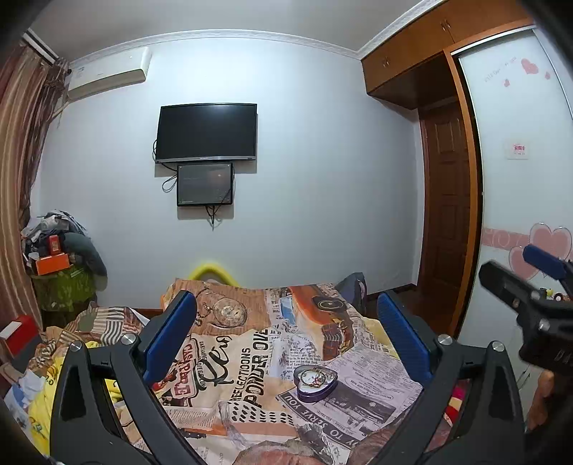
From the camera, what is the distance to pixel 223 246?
1.536m

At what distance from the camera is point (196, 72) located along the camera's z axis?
51.01 inches

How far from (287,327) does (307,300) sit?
8.55 inches

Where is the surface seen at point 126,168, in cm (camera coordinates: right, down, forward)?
(-118.1, -45.8, 125.2)

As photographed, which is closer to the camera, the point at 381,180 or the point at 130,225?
the point at 130,225

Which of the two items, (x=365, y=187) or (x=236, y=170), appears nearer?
(x=236, y=170)

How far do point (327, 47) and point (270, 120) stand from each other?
1060 mm

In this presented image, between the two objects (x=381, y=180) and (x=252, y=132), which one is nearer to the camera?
(x=252, y=132)

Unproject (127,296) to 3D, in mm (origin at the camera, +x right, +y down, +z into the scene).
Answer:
(-1258, 518, 1346)

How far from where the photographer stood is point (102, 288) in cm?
126.8

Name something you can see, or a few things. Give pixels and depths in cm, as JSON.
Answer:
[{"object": "small heart-shaped tin", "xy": [315, 383], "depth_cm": 39.2}, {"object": "bedspread", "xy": [233, 361], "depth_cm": 47.0}]

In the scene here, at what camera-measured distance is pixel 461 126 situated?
1.341 meters

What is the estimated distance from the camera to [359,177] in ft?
5.848

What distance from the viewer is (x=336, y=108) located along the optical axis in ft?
5.420

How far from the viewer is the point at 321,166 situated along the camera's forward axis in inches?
65.82

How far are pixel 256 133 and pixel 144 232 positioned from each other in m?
1.074

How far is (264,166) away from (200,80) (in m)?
0.893

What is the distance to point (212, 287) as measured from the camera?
0.868 m
